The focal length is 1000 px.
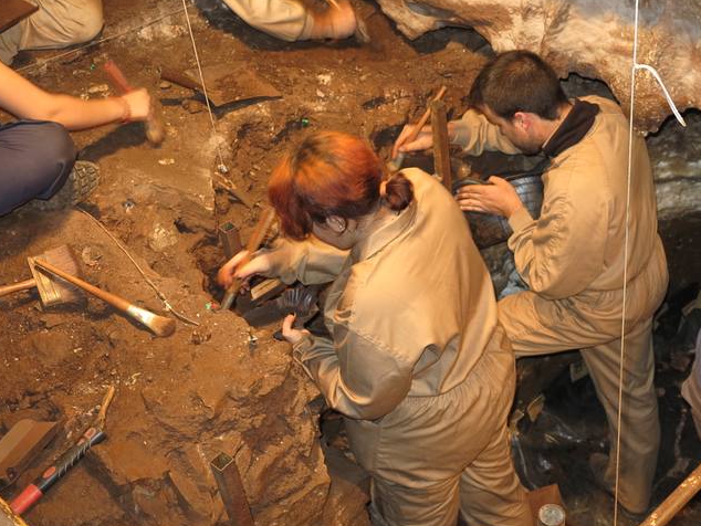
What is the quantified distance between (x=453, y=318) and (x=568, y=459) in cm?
262

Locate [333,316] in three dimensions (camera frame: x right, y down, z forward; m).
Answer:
(-0.06, 0.18, 3.46)

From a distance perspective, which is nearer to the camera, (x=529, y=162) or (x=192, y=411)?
(x=192, y=411)

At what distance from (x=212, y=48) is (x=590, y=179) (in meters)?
2.17

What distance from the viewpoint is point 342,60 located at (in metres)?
5.20

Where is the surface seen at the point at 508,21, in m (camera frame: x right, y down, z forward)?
(0.80, -1.23, 5.00)

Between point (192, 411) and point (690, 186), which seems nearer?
point (192, 411)

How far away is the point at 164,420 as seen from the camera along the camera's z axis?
360cm

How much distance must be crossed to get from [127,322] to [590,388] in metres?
3.11

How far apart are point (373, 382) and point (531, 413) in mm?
2595

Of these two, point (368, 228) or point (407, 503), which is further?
point (407, 503)

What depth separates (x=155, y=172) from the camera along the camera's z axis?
4.49 meters

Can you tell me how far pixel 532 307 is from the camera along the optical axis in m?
4.59

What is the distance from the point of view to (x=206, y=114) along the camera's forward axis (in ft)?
15.7

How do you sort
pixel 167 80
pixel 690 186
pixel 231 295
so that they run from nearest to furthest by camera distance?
pixel 231 295 → pixel 167 80 → pixel 690 186

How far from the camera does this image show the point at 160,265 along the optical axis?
415 centimetres

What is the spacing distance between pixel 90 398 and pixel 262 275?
831 millimetres

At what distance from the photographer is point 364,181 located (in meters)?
3.25

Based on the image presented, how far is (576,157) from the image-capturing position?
3981mm

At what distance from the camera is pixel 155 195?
4.40 m

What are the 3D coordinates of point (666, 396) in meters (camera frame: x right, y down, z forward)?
(1.91, 0.81, 5.93)

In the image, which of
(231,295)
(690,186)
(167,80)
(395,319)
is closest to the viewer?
(395,319)

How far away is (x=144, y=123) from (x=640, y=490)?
3132 millimetres
